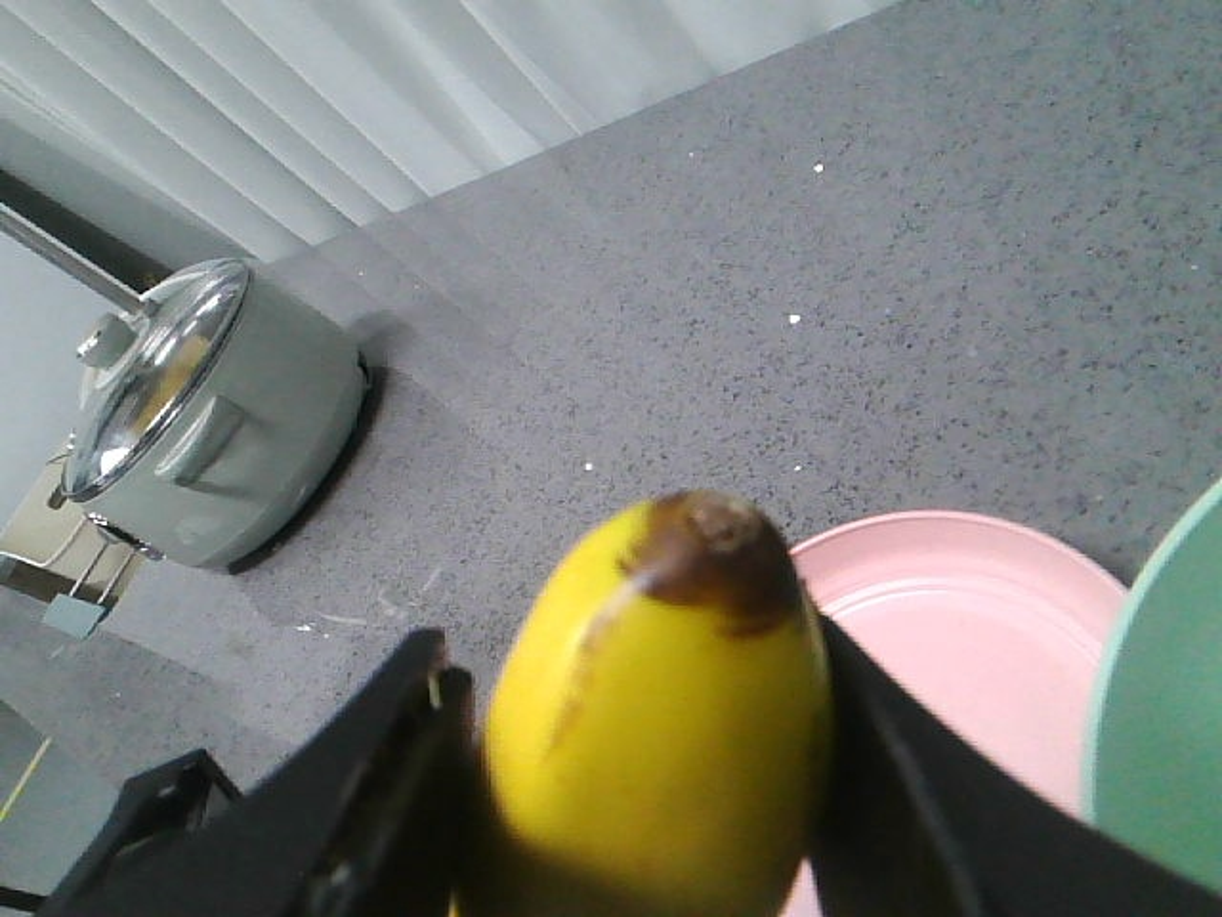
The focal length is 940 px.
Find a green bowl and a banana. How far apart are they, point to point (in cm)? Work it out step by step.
Green bowl: at (1152, 782), depth ≈ 20.4 cm
Banana: at (655, 753), depth ≈ 8.1 cm
Gap across the image ≈ 12.3 cm
Depth gap = 20.4 − 8.1 = 12.3 cm
Total distance = √(gap across the image² + depth gap²) = √(12.3² + 12.3²) = 17.4 cm
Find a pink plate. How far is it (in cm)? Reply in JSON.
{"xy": [982, 612], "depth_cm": 33.0}
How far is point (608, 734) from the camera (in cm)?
8.1
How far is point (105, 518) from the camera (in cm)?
75.5
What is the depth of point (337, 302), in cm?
103.6
